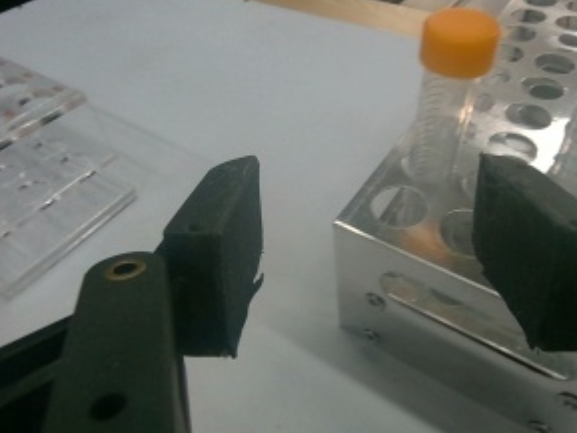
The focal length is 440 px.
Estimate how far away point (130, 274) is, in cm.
6.8
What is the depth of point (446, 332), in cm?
14.8
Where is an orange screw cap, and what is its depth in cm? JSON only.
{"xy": [460, 42], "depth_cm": 11.3}
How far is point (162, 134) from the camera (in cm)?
29.3
